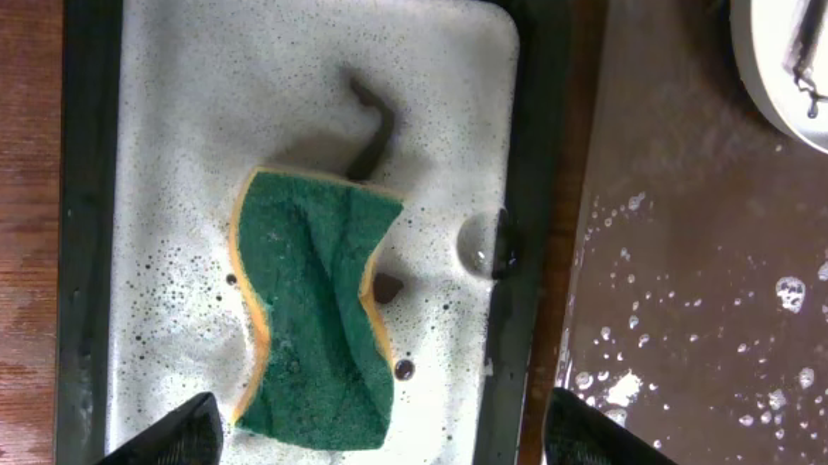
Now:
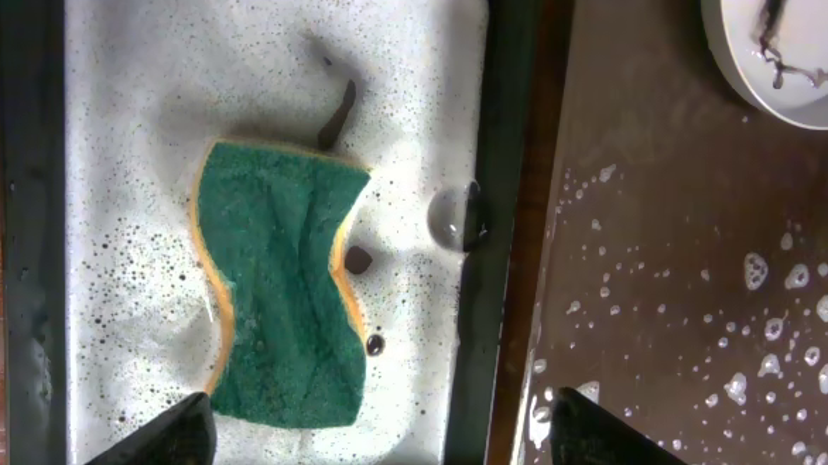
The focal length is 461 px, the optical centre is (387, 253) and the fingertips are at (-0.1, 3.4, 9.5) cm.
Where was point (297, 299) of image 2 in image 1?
[329, 323]
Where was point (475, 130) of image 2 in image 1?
[505, 158]
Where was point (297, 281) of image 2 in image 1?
[329, 306]
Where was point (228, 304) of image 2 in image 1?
[263, 325]
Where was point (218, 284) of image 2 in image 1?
[254, 306]
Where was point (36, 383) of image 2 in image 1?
[80, 397]
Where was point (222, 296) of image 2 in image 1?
[258, 317]
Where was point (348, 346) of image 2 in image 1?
[375, 371]
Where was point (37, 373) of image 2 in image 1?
[82, 388]
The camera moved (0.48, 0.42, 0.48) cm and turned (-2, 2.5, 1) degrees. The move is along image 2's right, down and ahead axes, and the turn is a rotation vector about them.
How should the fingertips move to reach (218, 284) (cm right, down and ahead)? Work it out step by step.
Match in image 1: (254, 306)
Lens distortion: small, but there's too little parallax to triangulate reliably
Depth: about 18.1 cm
Right of the camera = (x - centre x) * depth / focal length = (218 - 387) * 18.1 / 461 = -6.6 cm
Down from the camera = (y - centre y) * depth / focal length = (284 - 253) * 18.1 / 461 = 1.2 cm
Offset = (right, down, depth) - fingertips = (-6.6, 1.2, 18.1) - (-0.1, 3.4, 9.5) = (-6.5, -2.2, 8.6) cm
Between the fingers? no
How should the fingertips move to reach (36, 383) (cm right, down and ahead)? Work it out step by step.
Match in image 1: (80, 397)
Lens distortion: small, but there's too little parallax to triangulate reliably
Depth: about 17.1 cm
Right of the camera: about -13.2 cm
Down from the camera: about 4.9 cm
Offset = (right, down, depth) - fingertips = (-13.2, 4.9, 17.1) - (-0.1, 3.4, 9.5) = (-13.1, 1.5, 7.6) cm
Between the fingers? no
